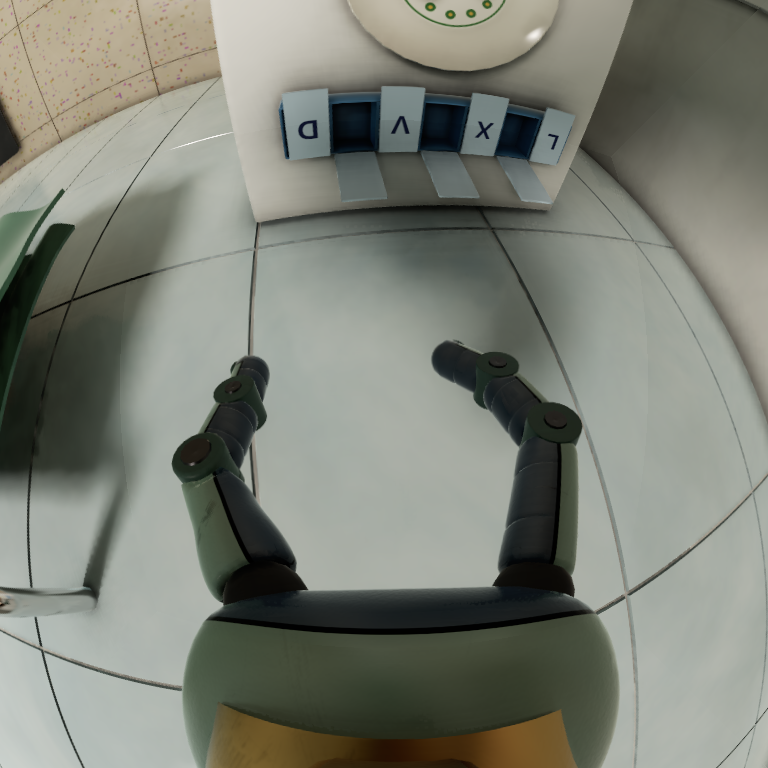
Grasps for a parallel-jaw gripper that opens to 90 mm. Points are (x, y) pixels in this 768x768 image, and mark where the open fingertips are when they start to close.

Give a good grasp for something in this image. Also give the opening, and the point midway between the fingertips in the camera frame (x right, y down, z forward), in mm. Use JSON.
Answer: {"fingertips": [[481, 163], [557, 176]], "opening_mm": 69, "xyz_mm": [101, -156, 196]}

